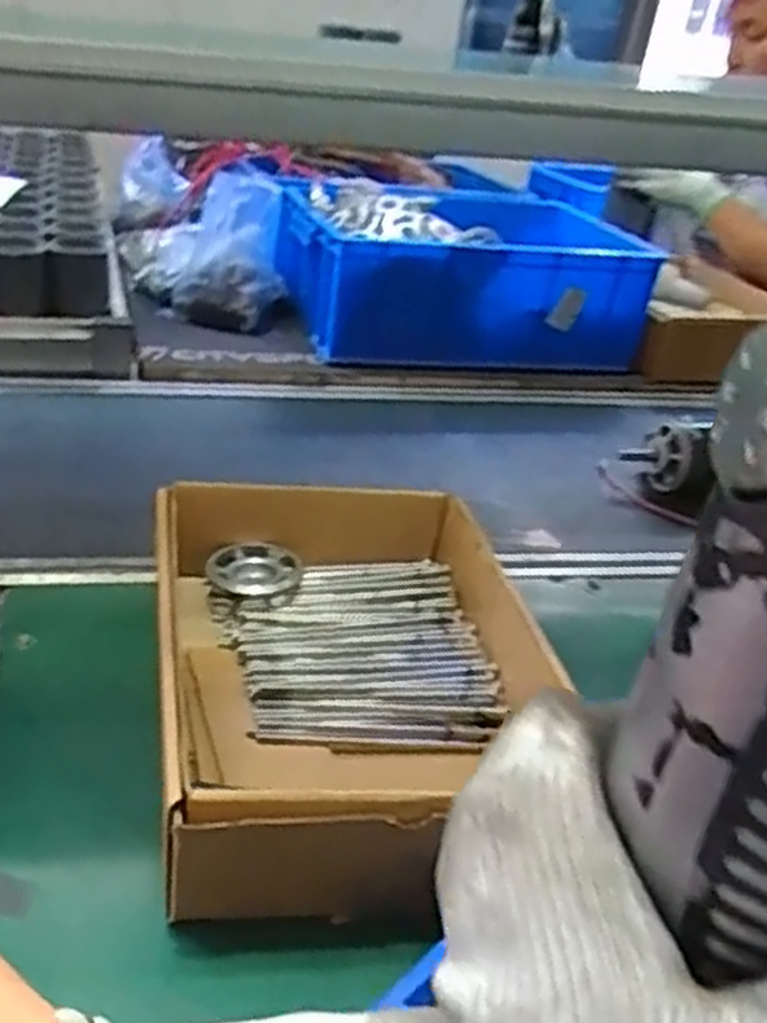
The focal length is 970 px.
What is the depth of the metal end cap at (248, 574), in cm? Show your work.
Opposite edges: (204, 573), (303, 569)
Real size ≈ 8.3 cm
Size in the image = √((303 − 204)² + (573 − 569)²) = 99 px
Distance from the camera = focal length × real size ÷ size in the image = 970 × 8.3 ÷ 99 = 81.3 cm
